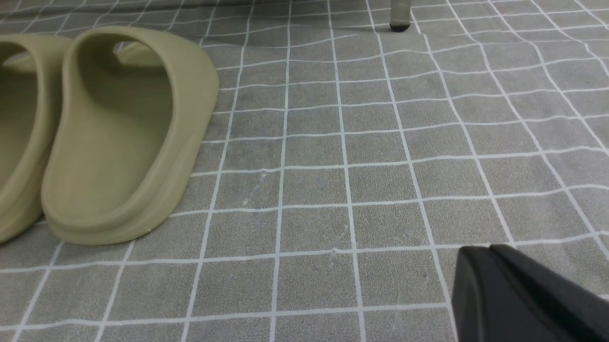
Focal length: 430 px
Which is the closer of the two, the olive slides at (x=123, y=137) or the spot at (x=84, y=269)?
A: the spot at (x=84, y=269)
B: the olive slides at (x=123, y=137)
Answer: A: the spot at (x=84, y=269)
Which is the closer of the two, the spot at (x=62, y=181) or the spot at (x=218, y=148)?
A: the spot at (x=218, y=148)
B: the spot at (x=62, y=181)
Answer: B: the spot at (x=62, y=181)
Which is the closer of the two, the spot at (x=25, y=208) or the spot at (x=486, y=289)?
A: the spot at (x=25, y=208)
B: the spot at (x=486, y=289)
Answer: B: the spot at (x=486, y=289)
